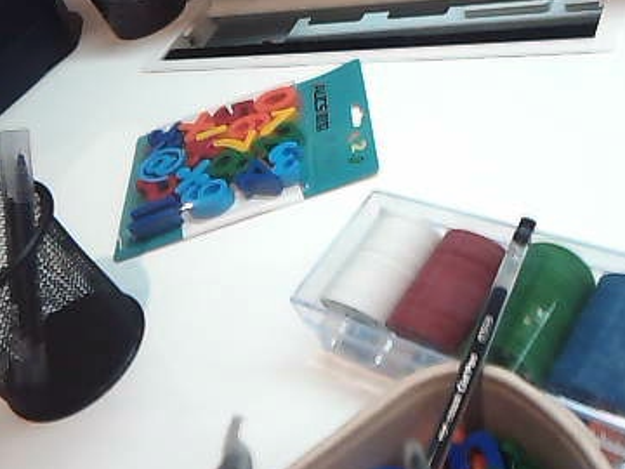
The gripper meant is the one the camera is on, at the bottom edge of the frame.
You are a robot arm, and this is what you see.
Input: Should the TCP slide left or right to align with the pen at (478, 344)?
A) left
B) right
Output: B
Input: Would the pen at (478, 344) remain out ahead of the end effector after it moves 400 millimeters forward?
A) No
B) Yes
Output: A
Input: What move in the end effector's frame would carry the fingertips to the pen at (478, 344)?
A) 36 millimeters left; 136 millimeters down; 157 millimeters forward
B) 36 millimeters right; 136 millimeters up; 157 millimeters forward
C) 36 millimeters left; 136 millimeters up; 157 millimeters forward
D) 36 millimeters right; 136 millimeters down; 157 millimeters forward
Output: D
